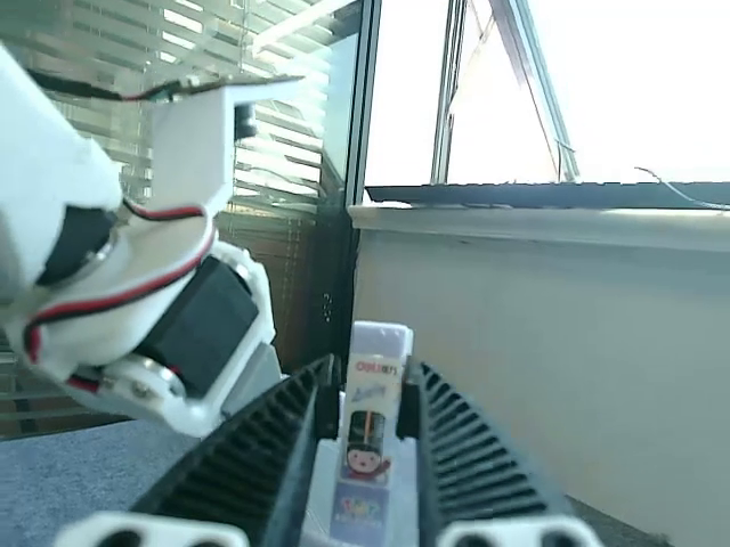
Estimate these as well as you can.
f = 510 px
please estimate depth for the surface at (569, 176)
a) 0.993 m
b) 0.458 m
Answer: a
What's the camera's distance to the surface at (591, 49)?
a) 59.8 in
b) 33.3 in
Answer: b
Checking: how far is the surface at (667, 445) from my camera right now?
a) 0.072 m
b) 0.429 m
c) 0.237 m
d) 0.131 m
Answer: b
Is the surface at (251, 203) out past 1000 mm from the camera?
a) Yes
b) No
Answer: b
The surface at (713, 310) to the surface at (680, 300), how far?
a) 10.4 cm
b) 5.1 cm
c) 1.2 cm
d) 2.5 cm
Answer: d
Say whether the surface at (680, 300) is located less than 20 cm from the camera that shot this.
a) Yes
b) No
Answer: b
